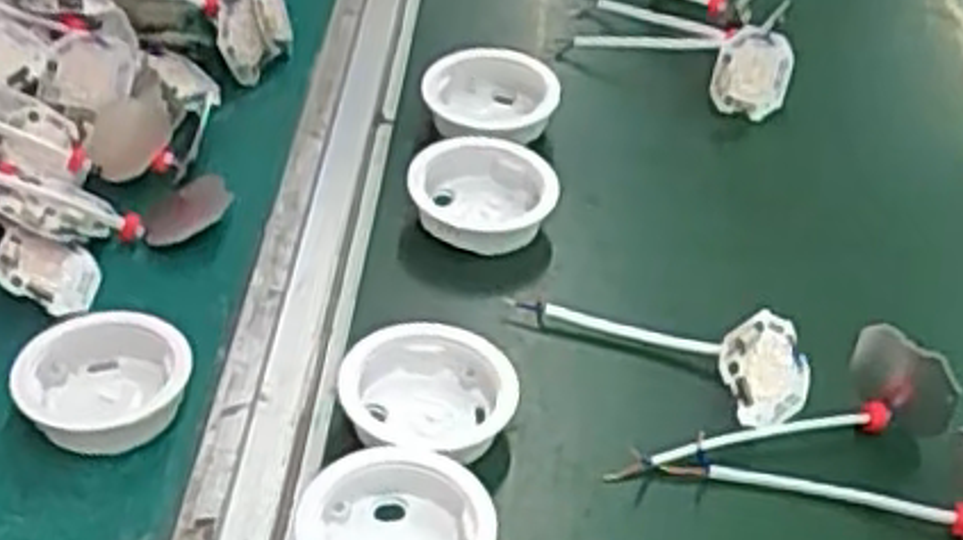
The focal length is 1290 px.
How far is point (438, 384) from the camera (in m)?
0.53
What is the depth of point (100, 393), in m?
0.54
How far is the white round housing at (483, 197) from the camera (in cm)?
64.6
